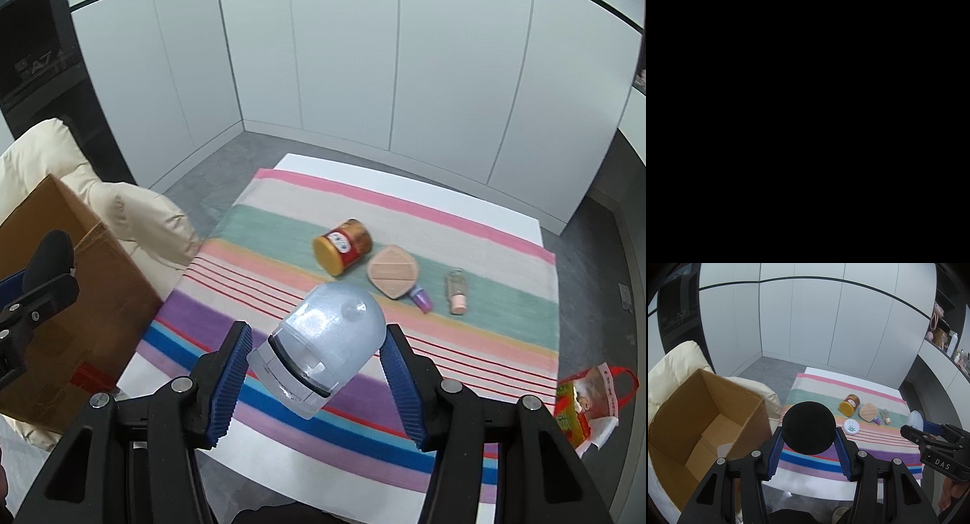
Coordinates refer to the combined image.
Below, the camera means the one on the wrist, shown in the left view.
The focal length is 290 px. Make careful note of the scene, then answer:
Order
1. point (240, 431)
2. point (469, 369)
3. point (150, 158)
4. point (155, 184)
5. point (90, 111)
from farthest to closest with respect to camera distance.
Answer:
point (155, 184) → point (150, 158) → point (90, 111) → point (469, 369) → point (240, 431)

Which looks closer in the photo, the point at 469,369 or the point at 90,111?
the point at 469,369

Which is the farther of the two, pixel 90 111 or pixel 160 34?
pixel 160 34

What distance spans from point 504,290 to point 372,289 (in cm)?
20.6

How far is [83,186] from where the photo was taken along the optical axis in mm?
474

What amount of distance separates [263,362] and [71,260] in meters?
0.14

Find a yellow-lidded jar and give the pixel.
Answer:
(343, 245)

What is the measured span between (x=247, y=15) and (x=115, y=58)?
649mm

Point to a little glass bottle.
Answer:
[457,292]

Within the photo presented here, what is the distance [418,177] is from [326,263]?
41.02 inches

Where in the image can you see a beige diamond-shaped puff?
(393,270)

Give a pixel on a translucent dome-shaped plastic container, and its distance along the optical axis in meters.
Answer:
(325, 339), 0.107 meters

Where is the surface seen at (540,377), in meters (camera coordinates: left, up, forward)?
(-0.294, -0.158, 0.287)

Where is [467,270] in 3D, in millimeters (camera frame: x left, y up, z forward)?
(-217, -13, 398)

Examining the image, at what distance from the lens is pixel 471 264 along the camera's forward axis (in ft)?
1.32

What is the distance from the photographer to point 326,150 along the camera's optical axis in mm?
1399

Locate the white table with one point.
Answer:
[312, 163]

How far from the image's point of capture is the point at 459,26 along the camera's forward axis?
0.66 meters

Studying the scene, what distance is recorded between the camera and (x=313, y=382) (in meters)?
0.10

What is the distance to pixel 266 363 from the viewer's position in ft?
0.37

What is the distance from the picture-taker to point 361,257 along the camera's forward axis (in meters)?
0.42

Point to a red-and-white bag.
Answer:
(595, 400)

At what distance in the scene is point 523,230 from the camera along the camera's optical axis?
44.3cm
